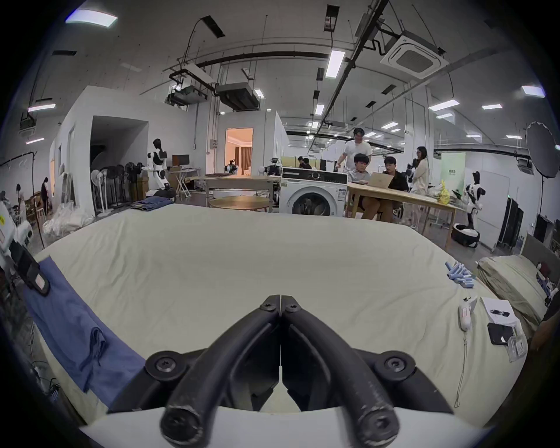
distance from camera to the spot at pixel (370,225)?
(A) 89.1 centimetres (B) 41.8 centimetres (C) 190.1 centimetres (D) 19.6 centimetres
A
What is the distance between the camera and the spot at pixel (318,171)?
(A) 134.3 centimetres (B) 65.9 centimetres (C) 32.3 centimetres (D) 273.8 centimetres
A
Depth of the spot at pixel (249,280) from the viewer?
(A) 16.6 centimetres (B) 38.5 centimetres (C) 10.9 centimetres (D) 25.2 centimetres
B
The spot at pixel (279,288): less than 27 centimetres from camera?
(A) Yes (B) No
B
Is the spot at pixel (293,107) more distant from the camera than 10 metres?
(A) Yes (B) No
B
